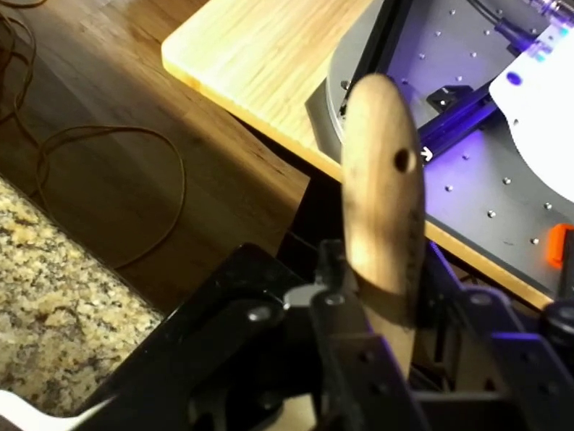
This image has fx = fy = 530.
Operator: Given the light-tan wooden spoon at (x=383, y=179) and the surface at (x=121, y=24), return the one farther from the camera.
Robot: The surface at (x=121, y=24).
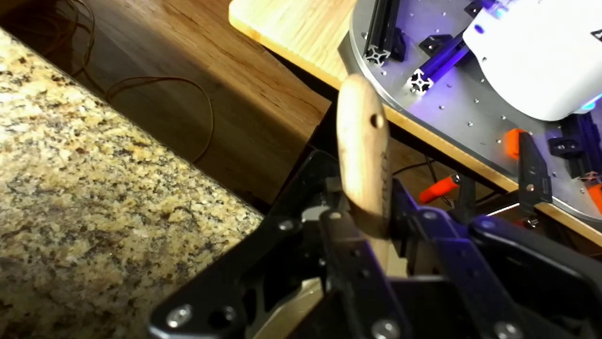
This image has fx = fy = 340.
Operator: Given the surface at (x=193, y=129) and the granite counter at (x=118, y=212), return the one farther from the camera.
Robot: The surface at (x=193, y=129).
